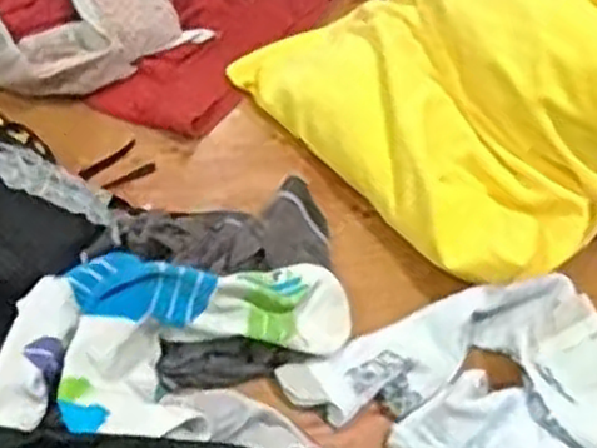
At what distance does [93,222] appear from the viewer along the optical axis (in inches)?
29.33

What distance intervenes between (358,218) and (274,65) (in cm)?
18.0

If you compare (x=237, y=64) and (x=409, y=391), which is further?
(x=237, y=64)

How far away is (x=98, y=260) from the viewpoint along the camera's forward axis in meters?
0.720

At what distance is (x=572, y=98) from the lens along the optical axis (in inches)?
30.79

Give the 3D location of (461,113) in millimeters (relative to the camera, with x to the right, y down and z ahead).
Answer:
(138, -97, 829)

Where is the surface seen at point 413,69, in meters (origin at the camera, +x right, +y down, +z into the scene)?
(0.102, -0.141, 0.858)

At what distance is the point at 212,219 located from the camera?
81.4 centimetres

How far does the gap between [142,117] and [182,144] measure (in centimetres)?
6.1

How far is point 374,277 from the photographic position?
824mm

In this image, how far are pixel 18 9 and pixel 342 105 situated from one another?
1.168 feet

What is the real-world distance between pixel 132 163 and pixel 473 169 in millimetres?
306

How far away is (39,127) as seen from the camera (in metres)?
0.851

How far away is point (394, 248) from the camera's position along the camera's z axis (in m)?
0.846

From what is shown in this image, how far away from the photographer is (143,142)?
878mm

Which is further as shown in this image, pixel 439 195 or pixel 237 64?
pixel 237 64

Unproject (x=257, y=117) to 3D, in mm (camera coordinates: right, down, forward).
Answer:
(-41, -105, 911)

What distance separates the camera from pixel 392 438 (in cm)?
72.2

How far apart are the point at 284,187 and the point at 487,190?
0.169 meters

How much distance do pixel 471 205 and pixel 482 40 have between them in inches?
5.95
